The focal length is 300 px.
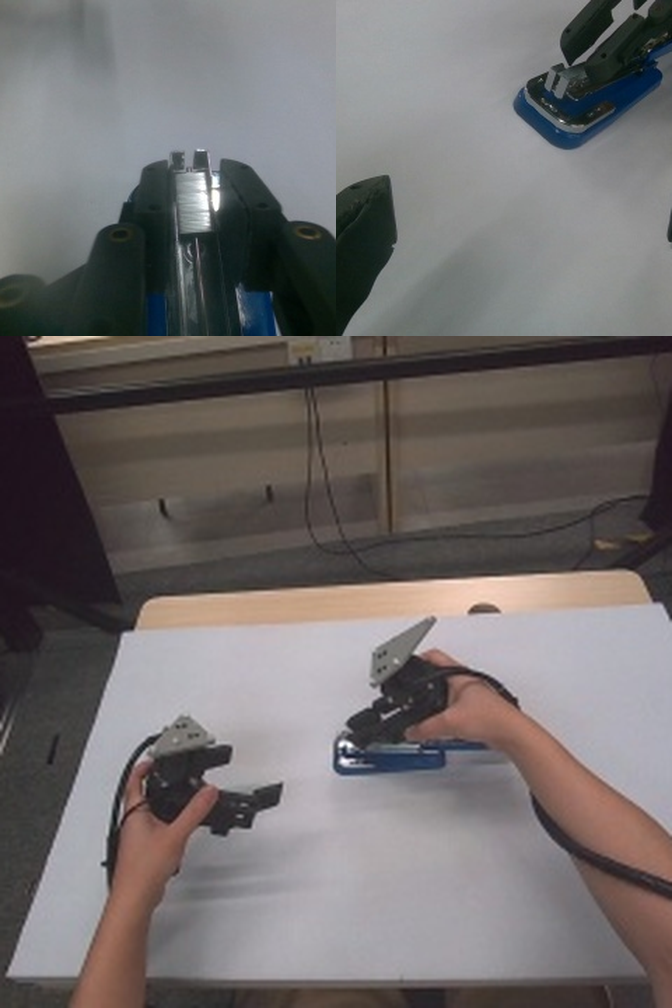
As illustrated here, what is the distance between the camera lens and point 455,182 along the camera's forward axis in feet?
0.564

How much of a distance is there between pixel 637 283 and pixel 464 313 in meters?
0.088

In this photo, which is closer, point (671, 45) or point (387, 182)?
point (387, 182)

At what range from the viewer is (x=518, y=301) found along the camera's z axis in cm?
13.9

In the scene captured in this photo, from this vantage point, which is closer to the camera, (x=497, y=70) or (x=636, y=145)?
(x=636, y=145)

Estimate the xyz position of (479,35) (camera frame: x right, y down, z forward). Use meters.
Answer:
(-0.022, -0.116, 0.267)

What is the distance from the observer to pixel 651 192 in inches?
7.49

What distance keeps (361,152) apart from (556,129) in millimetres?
119

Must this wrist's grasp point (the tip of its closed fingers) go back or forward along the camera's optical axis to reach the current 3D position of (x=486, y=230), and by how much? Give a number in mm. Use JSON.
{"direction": "forward", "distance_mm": 44}

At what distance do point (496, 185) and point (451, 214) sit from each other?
31 mm

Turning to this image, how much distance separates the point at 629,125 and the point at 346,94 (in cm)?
20.0

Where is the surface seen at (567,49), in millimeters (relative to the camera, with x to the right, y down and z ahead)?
(41, -76, 196)

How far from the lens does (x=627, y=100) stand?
0.227 metres

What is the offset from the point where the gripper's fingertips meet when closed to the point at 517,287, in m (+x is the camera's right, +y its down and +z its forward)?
(-0.002, 0.049, 0.029)

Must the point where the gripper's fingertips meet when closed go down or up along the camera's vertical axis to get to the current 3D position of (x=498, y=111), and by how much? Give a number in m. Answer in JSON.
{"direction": "up", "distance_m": 0.047}

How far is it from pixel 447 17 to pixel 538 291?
24.8 cm

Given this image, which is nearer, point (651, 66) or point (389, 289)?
point (389, 289)

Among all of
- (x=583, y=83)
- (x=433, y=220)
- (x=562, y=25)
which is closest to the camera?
(x=433, y=220)

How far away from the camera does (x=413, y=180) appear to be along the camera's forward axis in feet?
0.553

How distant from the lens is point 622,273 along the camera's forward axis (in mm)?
155

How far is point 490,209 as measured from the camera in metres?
0.165

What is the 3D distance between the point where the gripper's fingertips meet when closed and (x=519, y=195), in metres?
0.060

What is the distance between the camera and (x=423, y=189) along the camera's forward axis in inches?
6.52

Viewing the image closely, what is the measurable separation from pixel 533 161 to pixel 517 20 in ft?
0.571

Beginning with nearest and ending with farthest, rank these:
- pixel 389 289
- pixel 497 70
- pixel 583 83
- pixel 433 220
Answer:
pixel 389 289 < pixel 433 220 < pixel 583 83 < pixel 497 70

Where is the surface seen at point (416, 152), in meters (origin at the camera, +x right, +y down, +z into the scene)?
(-0.052, -0.010, 0.180)

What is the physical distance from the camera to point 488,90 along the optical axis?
22.5 cm
